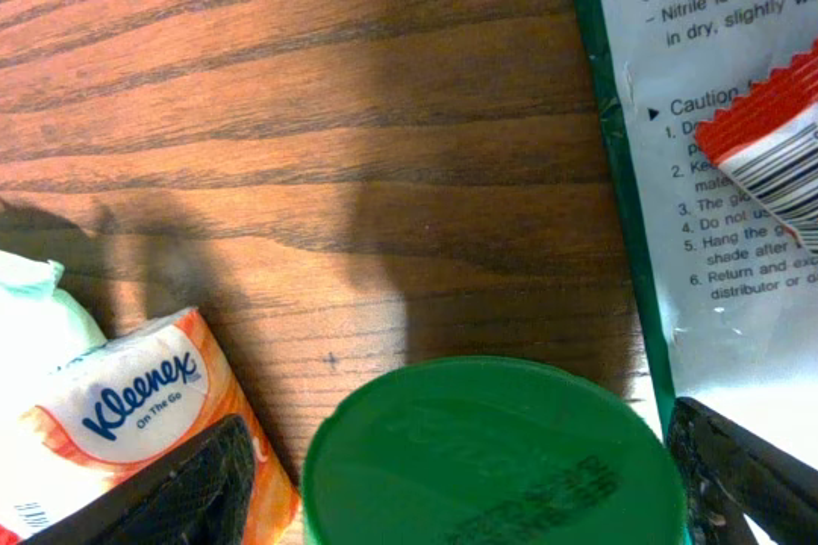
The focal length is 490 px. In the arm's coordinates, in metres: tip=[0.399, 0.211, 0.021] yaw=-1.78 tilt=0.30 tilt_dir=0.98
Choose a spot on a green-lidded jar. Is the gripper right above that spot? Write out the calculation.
Green-lidded jar: pixel (491, 454)
Where the gripper would land: (446, 450)
Error right in the picture ≈ 0.010 m
Error up in the picture ≈ 0.010 m
Picture right, in the arm's axes = (cos(yaw), sin(yaw)) = (cos(-1.78), sin(-1.78)) = (-0.208, -0.978)
Picture up, in the arm's axes = (-sin(yaw), cos(yaw)) = (0.978, -0.208)
Move = error right * picture right + error up * picture up = 0.010 * (-0.208, -0.978) + 0.010 * (0.978, -0.208) = (0.008, -0.012) m
New position = tip + move = (0.399, 0.211) + (0.008, -0.012) = (0.407, 0.199) m
Distance to move = sqrt(0.008^2 + (-0.012)^2) = 0.014 m
Lined up (within 0.02 m)? 0.014 < 0.02, so yes
